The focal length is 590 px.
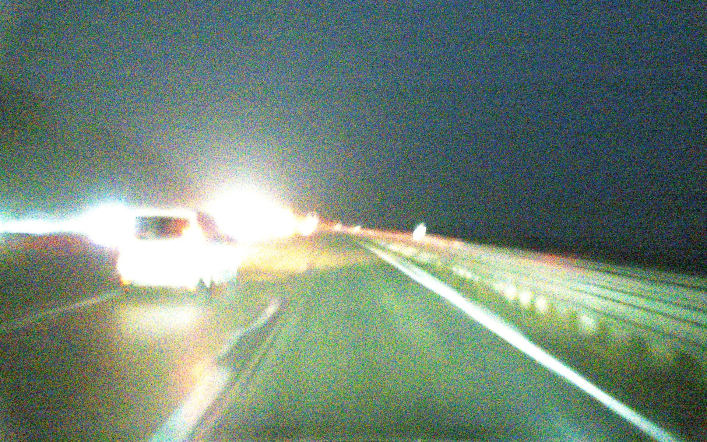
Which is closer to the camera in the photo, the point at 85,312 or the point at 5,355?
the point at 5,355

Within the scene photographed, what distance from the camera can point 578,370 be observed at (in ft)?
21.1

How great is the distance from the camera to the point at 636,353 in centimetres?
703

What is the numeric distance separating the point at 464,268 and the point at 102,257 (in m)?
10.3

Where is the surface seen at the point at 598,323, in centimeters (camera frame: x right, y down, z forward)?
(346, 146, 860)

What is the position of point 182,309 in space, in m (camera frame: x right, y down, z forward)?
(-3.13, 1.55, 10.52)

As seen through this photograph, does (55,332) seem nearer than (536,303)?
Yes

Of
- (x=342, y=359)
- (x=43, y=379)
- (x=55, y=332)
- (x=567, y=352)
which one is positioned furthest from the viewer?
(x=55, y=332)

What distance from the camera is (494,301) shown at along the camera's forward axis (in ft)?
39.9

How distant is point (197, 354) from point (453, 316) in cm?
487

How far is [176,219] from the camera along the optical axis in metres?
10.8

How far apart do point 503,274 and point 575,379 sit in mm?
6571

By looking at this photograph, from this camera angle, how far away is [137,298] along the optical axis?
35.1 ft

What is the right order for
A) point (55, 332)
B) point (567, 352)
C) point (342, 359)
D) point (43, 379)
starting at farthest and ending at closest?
point (55, 332) > point (567, 352) > point (342, 359) > point (43, 379)

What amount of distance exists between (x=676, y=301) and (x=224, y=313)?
6.96m

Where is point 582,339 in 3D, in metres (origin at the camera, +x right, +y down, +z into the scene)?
(3.10, 1.62, 8.26)

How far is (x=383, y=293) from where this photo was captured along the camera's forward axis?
1361 centimetres

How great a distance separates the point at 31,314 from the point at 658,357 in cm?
945

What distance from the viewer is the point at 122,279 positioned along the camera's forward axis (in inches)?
418

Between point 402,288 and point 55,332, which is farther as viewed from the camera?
point 402,288

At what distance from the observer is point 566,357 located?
23.5ft

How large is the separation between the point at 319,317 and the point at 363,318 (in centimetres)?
78

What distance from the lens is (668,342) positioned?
6379mm
